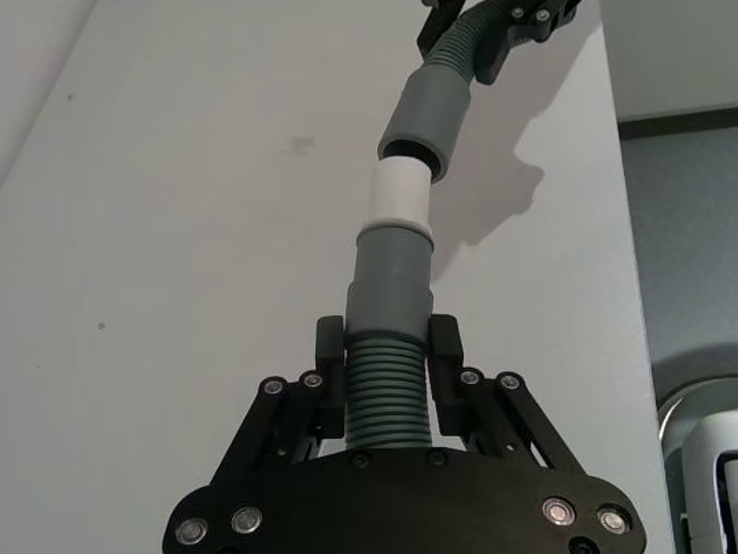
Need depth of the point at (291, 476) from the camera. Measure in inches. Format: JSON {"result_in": 3.8}
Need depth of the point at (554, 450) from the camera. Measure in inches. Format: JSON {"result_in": 4.6}
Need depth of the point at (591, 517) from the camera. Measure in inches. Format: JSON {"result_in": 3.6}
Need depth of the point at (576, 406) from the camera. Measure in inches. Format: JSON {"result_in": 9.7}
